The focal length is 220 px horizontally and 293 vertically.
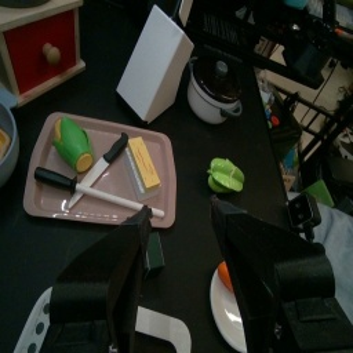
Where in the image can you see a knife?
(86, 191)

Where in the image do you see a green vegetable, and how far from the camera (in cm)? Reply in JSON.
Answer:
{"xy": [72, 142], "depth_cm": 32.3}

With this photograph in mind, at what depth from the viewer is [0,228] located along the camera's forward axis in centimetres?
28.0

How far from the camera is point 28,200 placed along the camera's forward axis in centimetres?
29.4

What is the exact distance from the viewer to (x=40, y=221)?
0.30 m

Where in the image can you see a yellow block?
(144, 163)

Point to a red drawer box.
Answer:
(42, 50)

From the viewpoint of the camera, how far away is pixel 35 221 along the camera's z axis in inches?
11.64

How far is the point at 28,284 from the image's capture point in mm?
263

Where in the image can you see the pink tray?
[33, 201]

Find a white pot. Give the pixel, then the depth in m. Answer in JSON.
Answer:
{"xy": [214, 94], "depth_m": 0.453}
